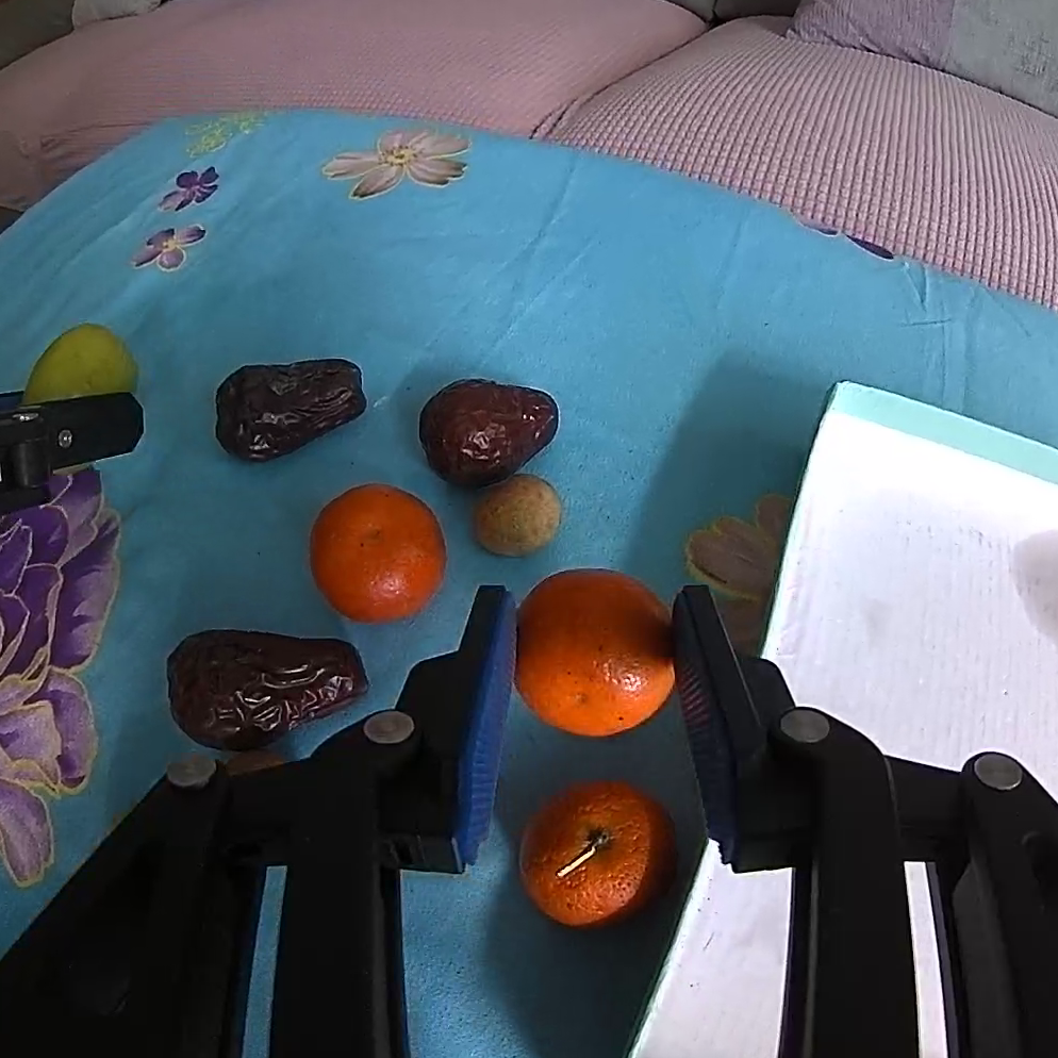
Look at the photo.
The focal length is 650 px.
The distance of the white tray at (x=1026, y=664) from the orange tangerine at (x=593, y=650) is about 14.8 centimetres.
Measured from the camera, the closer of the orange tangerine and the white tray is the orange tangerine.
The small tan fruit is roughly 2.6 centimetres across.
